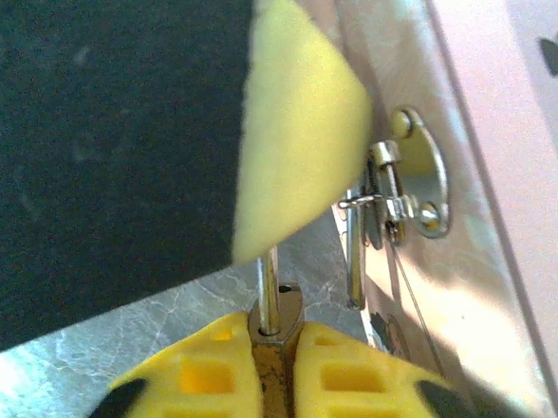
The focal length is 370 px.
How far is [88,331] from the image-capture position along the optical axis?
0.409ft

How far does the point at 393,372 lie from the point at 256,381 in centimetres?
2.5

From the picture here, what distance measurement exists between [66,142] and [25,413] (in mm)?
124

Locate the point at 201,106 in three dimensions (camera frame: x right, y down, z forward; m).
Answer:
(-0.009, -0.012, 0.044)

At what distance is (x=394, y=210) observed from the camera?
71 millimetres

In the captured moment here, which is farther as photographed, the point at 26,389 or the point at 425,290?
the point at 26,389

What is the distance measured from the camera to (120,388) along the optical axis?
63 millimetres

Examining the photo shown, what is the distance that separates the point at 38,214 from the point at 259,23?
0.033m

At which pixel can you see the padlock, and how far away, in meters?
(282, 308), 0.090 meters

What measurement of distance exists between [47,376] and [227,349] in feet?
0.275

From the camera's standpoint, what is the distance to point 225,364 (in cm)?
7.1

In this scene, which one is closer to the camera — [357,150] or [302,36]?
[302,36]

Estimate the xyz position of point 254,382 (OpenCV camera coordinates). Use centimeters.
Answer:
(-0.4, 3.1, 6.6)

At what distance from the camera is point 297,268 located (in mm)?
133

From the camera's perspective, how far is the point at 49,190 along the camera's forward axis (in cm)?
4.0

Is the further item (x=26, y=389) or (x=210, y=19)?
(x=26, y=389)

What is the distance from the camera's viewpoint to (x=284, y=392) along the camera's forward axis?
0.262ft

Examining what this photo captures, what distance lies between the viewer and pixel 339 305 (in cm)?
13.2
